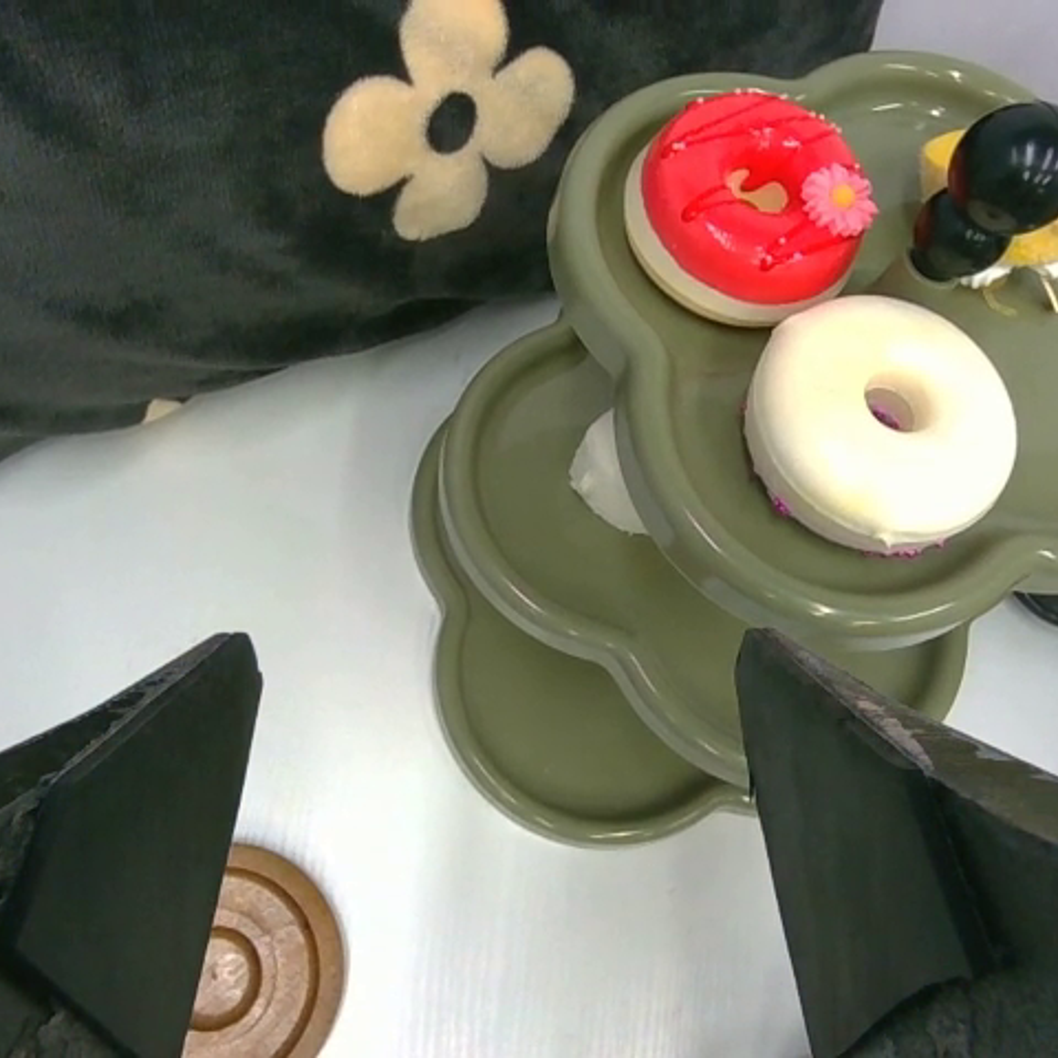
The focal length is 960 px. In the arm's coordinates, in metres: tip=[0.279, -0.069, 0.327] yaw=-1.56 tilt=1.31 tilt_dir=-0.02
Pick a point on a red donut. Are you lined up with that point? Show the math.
Red donut: at (743, 258)
Spot straight below the gripper: (424, 858)
Offset right in the image ≈ 0.070 m
Offset up in the image ≈ 0.123 m
Image right, in the arm's axes = (cos(yaw), sin(yaw)) = (cos(-1.56), sin(-1.56)) = (0.011, -1.000)
Image up, in the arm's axes = (-sin(yaw), cos(yaw)) = (1.000, 0.011)
Move = offset right × image right + offset up × image up = 0.070 × (0.011, -1.000) + 0.123 × (1.000, 0.011) = (0.124, -0.069) m
Target = tip + move = (0.279, -0.069) + (0.124, -0.069) = (0.403, -0.138) m
Distance to move = √(0.124² + (-0.069)²) = 0.142 m
Lined up (within 0.02 m)? 0.142 ≥ 0.02, so no
